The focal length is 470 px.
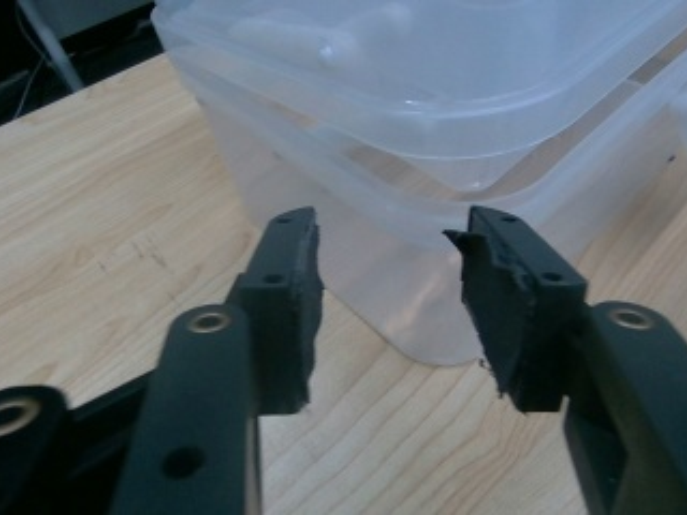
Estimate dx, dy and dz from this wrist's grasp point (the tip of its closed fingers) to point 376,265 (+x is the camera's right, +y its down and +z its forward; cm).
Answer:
(0.0, 0.1, 8.3)

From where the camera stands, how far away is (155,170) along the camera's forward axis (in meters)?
0.32

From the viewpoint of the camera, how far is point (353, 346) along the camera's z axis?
0.22m

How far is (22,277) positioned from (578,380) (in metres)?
0.30

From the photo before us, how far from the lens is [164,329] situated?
240 millimetres

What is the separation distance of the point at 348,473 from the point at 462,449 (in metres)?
0.05

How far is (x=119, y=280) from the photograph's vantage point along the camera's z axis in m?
0.26

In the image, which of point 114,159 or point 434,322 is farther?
point 114,159

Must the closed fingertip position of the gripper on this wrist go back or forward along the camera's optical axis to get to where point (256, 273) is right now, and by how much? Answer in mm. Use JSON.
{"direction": "back", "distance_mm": 26}

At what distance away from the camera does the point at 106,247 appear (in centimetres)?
28.1

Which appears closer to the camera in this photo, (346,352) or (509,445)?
(509,445)

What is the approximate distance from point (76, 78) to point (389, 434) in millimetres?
1672

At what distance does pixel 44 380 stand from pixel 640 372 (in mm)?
254

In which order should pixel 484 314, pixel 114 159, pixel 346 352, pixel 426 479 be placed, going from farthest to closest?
pixel 114 159, pixel 346 352, pixel 426 479, pixel 484 314

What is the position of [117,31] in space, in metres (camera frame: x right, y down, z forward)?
(-0.886, -0.888, 1.848)

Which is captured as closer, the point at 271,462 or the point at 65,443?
the point at 65,443

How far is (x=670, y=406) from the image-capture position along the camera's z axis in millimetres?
56

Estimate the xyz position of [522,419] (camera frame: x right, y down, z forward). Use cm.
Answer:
(7.6, 6.8, 19.3)

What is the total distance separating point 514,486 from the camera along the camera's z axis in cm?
17.9

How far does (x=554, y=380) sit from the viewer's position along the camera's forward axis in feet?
0.27

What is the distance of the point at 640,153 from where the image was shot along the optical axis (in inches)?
9.17

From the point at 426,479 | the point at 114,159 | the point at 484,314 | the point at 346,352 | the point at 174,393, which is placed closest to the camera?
the point at 174,393

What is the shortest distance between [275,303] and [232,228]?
0.680ft

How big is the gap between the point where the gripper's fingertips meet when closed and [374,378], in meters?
0.11

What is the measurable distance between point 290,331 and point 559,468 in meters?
0.15

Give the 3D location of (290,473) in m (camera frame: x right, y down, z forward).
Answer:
(-0.021, 0.088, 0.191)

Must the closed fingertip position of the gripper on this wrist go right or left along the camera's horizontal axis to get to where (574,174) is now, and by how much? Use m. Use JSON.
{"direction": "right", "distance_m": 0.066}
